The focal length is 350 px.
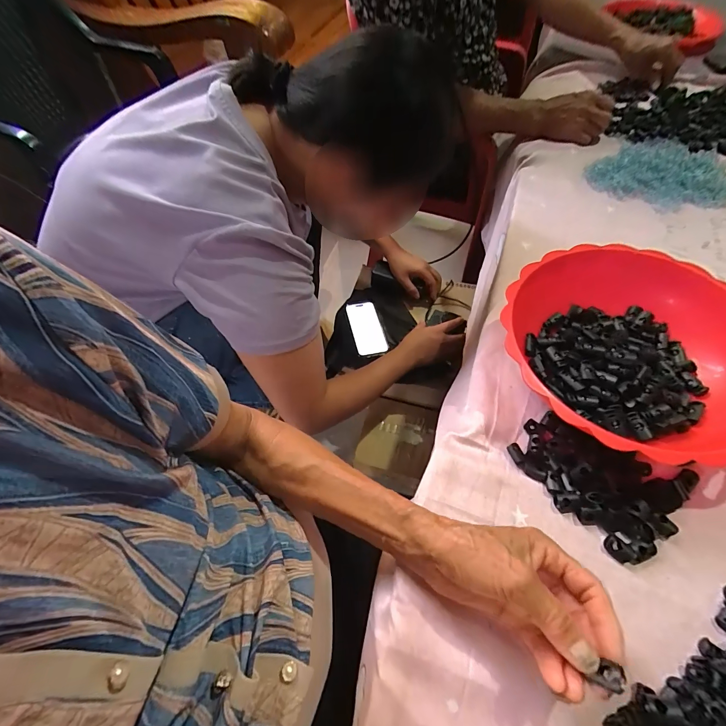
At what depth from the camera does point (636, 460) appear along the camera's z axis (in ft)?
1.107

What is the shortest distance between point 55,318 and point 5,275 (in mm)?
23

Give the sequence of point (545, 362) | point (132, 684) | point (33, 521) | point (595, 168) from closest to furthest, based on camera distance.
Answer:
point (33, 521) → point (132, 684) → point (545, 362) → point (595, 168)

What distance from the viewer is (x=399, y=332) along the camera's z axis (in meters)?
0.877

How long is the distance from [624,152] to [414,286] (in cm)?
44.5

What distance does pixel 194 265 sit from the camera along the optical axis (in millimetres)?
426

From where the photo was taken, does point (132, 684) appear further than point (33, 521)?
Yes

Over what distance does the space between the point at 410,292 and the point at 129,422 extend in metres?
0.699

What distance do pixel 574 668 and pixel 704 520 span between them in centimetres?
20.7

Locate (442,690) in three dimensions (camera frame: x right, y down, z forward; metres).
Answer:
(0.058, 0.240, 0.256)

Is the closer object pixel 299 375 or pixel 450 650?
pixel 450 650

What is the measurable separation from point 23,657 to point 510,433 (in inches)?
14.73

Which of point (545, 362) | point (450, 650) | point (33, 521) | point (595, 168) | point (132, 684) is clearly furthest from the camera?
point (595, 168)

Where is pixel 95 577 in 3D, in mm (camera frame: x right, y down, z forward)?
(-135, 109, 177)

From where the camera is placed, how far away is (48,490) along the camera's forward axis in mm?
163

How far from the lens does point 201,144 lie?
40.6cm

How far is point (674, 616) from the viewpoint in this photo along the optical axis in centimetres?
27.8

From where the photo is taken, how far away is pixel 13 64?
0.818 meters

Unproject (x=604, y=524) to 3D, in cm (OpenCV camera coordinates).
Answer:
(21.4, 14.3, 30.9)

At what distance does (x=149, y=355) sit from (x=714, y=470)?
1.643 ft

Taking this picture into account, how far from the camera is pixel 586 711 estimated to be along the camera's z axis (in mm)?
251

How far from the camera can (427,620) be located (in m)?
0.276
